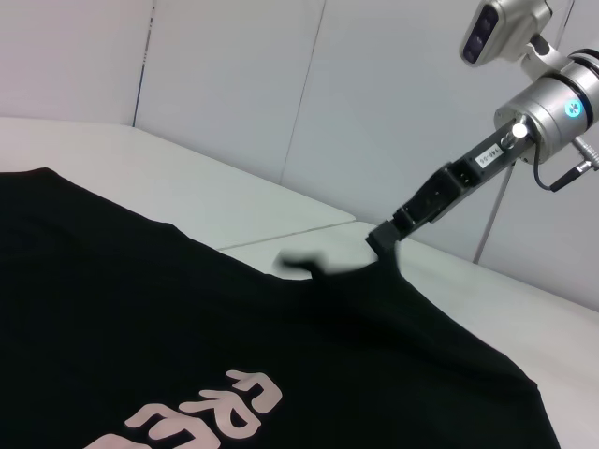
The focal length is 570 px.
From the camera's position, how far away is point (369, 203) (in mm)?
951

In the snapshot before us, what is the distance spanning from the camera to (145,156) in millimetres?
968

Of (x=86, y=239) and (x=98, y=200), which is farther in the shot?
(x=98, y=200)

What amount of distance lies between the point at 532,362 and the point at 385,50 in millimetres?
538

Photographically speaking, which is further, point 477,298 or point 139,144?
point 139,144

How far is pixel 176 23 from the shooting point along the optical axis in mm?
1099

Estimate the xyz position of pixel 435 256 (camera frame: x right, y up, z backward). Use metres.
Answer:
(0.213, -0.043, -0.855)

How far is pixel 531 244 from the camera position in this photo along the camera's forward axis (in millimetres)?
830

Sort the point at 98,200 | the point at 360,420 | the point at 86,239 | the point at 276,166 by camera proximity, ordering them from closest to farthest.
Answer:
the point at 360,420 < the point at 86,239 < the point at 98,200 < the point at 276,166

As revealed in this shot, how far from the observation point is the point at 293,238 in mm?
751

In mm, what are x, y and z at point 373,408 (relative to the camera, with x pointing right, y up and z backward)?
(57, -127, -403)

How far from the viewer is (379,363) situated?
463mm

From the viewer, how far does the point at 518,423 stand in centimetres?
43.0

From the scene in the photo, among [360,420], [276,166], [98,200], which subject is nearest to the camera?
[360,420]

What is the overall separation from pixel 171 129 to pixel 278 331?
0.761 m

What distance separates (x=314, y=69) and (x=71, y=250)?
1.902 ft

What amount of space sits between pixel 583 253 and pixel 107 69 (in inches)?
34.48

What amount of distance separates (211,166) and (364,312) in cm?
58.0

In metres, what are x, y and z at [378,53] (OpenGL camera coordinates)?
(0.135, 0.276, -0.905)

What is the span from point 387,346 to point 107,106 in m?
0.839

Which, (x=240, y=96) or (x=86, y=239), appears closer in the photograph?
(x=86, y=239)

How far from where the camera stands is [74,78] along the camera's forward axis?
104.2 centimetres

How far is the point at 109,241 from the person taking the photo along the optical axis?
564 millimetres
